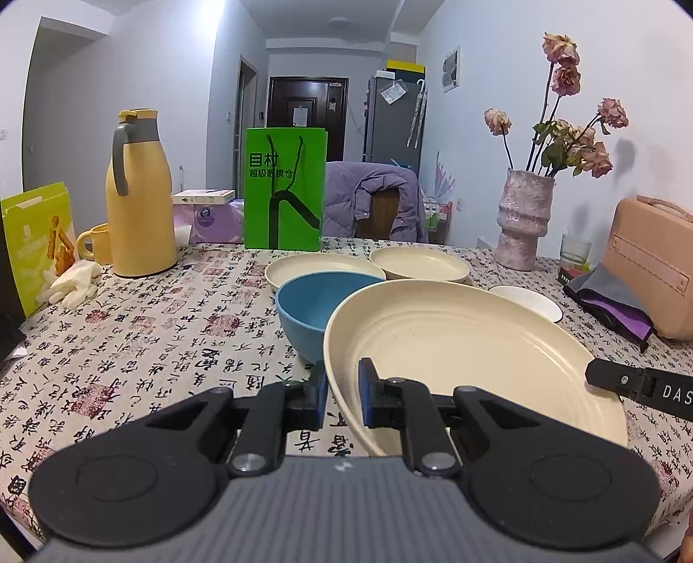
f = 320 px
Input: For this image, determine the depth of the surface at (458, 233). Report lengths in m.
Output: I'd say 2.08 metres.
Input: For this image, determine the depth of the surface at (264, 412). Report lengths in m.
Output: I'd say 0.08 metres.
Input: For this image, determine the depth of the surface at (519, 195). Report lengths in m.
Output: I'd say 0.67 metres.
Input: For this image, determine the depth of the surface at (393, 135). Report lengths in m.
Output: I'd say 3.02 metres.
Input: For this image, determine the depth of the surface at (455, 208). Report lengths in m.
Output: I'd say 2.13 metres.
Input: For this image, determine the depth of the surface at (212, 241). Report lengths in m.
Output: I'd say 0.75 metres.
Input: distance from camera to the surface at (330, 125)? Report lengths in m.
Output: Its depth is about 4.60 metres.
Input: What's the distance between the surface at (393, 135) and the surface at (330, 125)? Report lengths in m.
Output: Estimated: 2.00 metres.
